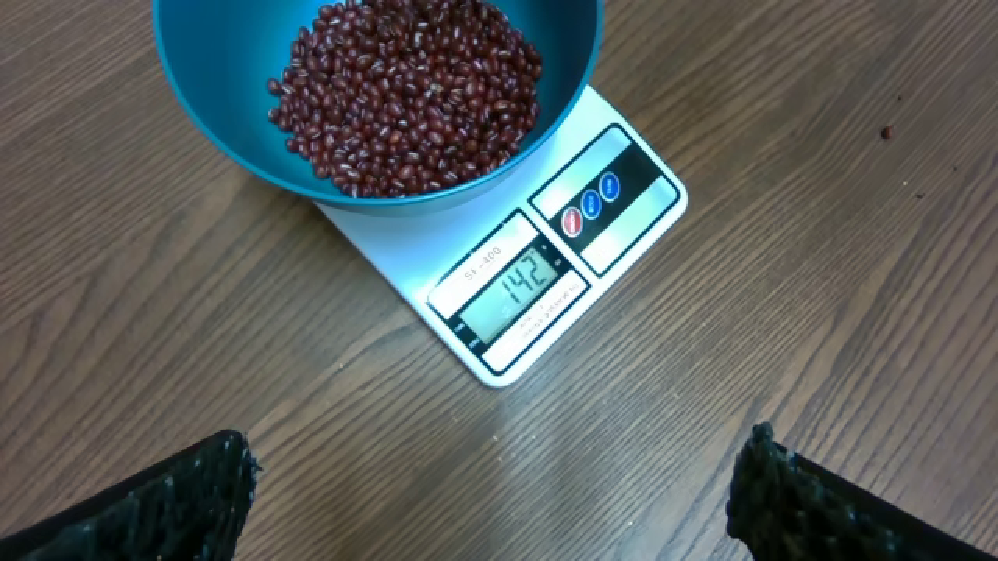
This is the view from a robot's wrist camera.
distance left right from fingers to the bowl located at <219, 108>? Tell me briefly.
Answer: Roughly 11.2 centimetres left.
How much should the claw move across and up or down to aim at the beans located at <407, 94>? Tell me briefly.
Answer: Roughly 4.3 centimetres left and 4.8 centimetres up.
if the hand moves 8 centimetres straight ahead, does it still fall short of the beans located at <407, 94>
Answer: yes
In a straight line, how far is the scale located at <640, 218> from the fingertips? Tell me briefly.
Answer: 20.4 centimetres.
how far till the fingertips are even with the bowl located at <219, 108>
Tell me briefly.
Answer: Looks like 13.9 centimetres.
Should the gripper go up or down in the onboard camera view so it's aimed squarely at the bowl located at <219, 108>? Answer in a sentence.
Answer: The gripper should go up.
